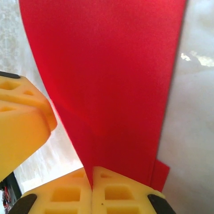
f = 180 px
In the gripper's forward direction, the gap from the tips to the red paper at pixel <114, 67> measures 0.022 m.
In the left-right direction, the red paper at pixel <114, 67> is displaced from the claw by 0.011 m to the right.
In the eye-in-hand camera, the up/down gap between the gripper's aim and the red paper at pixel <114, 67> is 0.052 m up.
